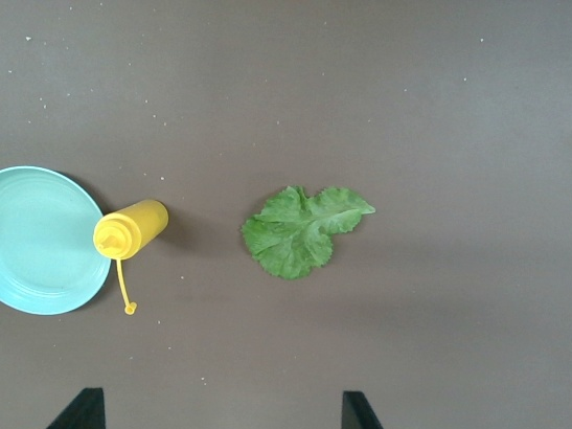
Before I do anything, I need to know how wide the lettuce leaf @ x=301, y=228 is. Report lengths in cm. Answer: 14.7 cm
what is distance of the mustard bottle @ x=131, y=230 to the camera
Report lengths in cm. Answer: 39.4 cm
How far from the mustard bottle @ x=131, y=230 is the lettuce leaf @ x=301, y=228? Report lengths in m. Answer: 0.227 m
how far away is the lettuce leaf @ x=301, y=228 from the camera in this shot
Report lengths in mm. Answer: 529 mm
